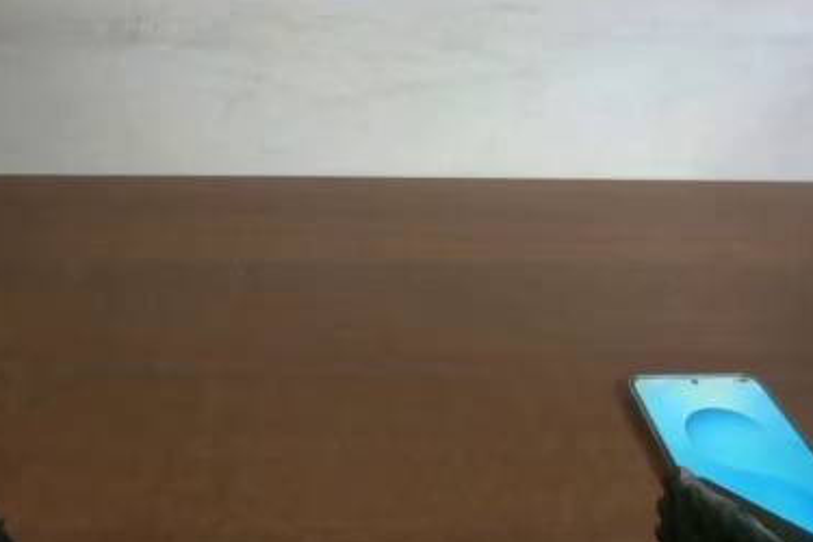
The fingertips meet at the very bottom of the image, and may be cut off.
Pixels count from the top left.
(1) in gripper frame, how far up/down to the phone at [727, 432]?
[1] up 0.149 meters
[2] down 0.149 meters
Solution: 2
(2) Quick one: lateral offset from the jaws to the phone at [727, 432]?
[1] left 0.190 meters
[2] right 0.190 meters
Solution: 2
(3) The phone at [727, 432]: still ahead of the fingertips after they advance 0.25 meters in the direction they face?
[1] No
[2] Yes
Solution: 1
